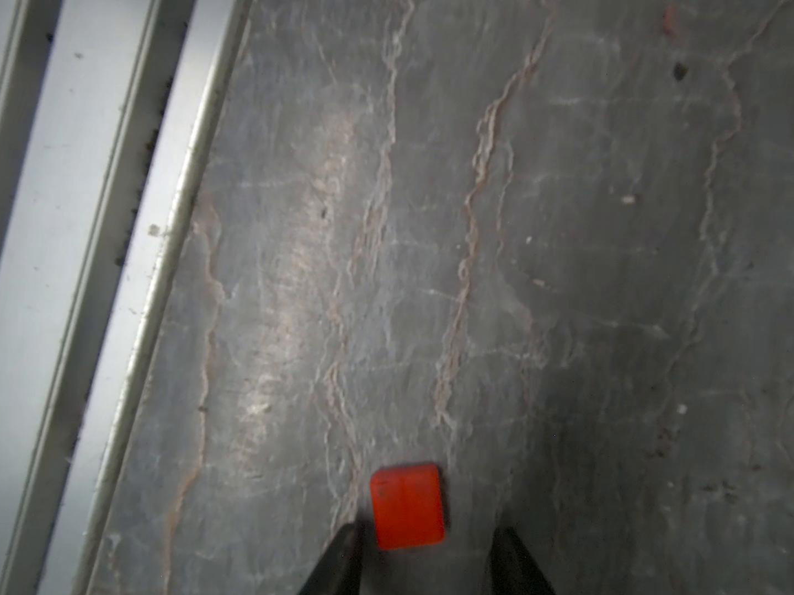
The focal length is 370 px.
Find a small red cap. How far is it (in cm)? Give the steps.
Location: (407, 506)
Edge pixels: (372, 511), (444, 502)
Span in the image = sqrt((444 - 372)**2 + (511 - 502)**2) = 73 px
Actual span ~ 1.8 cm
Distance from the camera = focal length * actual span / span in the image = 370 * 1.8 / 73 = 9.1 cm
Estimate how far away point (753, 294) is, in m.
0.095
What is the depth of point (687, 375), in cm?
9.7
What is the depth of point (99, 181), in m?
0.093
